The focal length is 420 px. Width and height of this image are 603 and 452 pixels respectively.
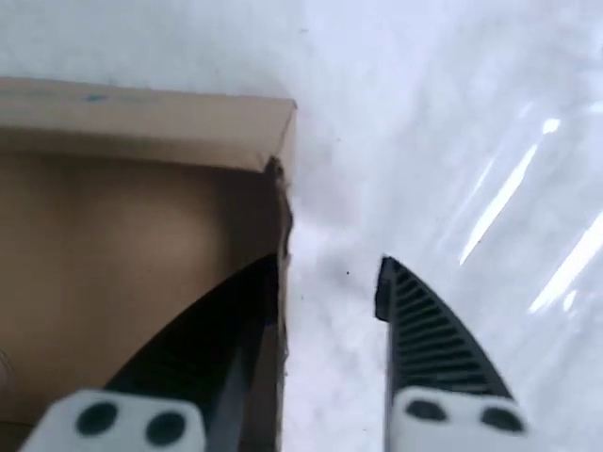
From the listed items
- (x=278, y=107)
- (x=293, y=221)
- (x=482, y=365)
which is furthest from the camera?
(x=293, y=221)

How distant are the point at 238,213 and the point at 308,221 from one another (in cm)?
2.3

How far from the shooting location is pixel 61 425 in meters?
0.070

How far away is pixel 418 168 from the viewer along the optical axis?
130 millimetres

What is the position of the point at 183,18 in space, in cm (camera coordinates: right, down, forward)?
(-3.5, -5.7, 11.6)

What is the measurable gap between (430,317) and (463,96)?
0.063 m

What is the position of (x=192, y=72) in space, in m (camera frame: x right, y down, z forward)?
(-0.034, -0.044, 0.121)

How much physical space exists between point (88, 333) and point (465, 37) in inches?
6.32

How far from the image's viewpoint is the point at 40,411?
0.580 feet

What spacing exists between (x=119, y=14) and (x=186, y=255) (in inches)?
2.91

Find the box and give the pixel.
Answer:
[141,123]

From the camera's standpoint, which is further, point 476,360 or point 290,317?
point 290,317

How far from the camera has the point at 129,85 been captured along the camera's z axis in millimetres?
124

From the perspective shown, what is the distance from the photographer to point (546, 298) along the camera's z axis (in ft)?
0.479

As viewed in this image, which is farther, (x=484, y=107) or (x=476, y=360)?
(x=484, y=107)

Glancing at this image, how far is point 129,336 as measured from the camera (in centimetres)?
15.9

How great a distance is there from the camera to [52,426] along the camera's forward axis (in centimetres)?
7.0

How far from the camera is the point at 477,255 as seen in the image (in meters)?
0.140
